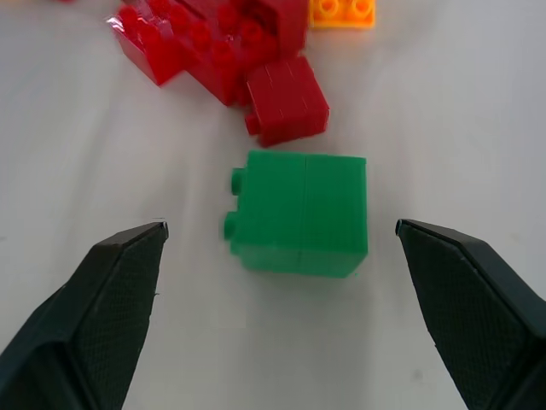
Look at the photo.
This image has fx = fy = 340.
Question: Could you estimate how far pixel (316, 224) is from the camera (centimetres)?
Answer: 10

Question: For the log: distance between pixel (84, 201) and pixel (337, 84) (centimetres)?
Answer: 13

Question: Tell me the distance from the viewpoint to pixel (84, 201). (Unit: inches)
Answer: 6

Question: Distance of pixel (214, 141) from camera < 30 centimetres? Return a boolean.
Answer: True

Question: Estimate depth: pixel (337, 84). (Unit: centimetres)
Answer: 16

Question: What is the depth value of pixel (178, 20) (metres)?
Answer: 0.15

